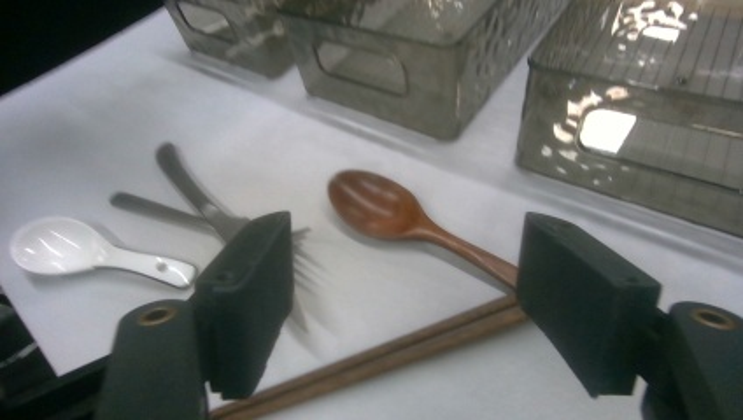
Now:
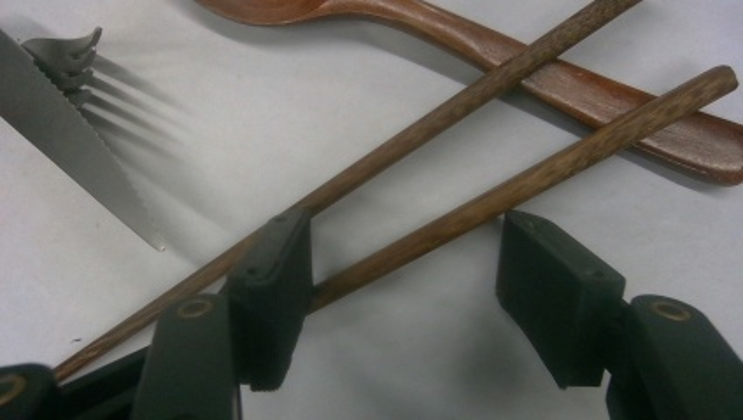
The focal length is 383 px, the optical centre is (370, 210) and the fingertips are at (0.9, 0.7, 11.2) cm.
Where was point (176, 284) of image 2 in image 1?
[307, 371]
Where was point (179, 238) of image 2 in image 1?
[312, 344]
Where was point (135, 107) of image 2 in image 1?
[300, 267]
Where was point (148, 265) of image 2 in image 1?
[291, 360]
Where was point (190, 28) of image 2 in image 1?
[337, 234]
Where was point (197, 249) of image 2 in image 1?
[323, 354]
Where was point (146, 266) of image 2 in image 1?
[289, 361]
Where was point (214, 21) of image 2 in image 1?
[351, 233]
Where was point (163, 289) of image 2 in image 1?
[299, 373]
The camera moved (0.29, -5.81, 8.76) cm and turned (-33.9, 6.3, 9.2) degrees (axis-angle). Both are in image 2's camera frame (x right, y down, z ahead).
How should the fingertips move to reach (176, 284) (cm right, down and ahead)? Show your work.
Same point in image 1: (307, 371)
Lens distortion: small
Without the rotation = (307, 371) rotated by (33.9, -6.3, -9.2) degrees = (275, 147)
Parallax in y = 147 - 284 = -137 px
Pixels from centre = 147 - 210 = -63 px
Depth = (focal length × move down - pixels from centre × move ahead) / parallax = (383 × (-5.81) - (-63) × 8.76) / (-137) = (-2225.23 - (-551.88)) / (-137) = -1673.35 / (-137) = 12.2 cm
Right of the camera = (x - centre x) × depth / focal length = (176 - 370) × 12.2 / 383 = -6.2 cm
Down from the camera = (y - centre y) × depth / focal length = (284 - 210) × 12.2 / 383 = 2.4 cm
Offset = (right, down, depth) - fingertips = (-6.2, 2.4, 12.2) - (0.9, 0.7, 11.2) = (-7.1, 1.7, 1.0) cm
Between the fingers? no
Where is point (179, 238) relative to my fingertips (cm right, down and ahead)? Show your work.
Same point in image 1: (312, 344)
Lens distortion: small
Without the rotation = (312, 344) rotated by (33.9, -6.3, -9.2) degrees = (273, 122)
Parallax in y = 122 - 238 = -116 px
Pixels from centre = 122 - 210 = -88 px
Depth = (focal length × move down - pixels from centre × move ahead) / parallax = (383 × (-5.81) - (-88) × 8.76) / (-116) = (-2225.23 - (-770.88)) / (-116) = -1454.35 / (-116) = 12.5 cm
Right of the camera = (x - centre x) × depth / focal length = (179 - 370) × 12.5 / 383 = -6.2 cm
Down from the camera = (y - centre y) × depth / focal length = (238 - 210) × 12.5 / 383 = 0.9 cm
Offset = (right, down, depth) - fingertips = (-6.2, 0.9, 12.5) - (0.9, 0.7, 11.2) = (-7.1, 0.2, 1.3) cm
Between the fingers? no
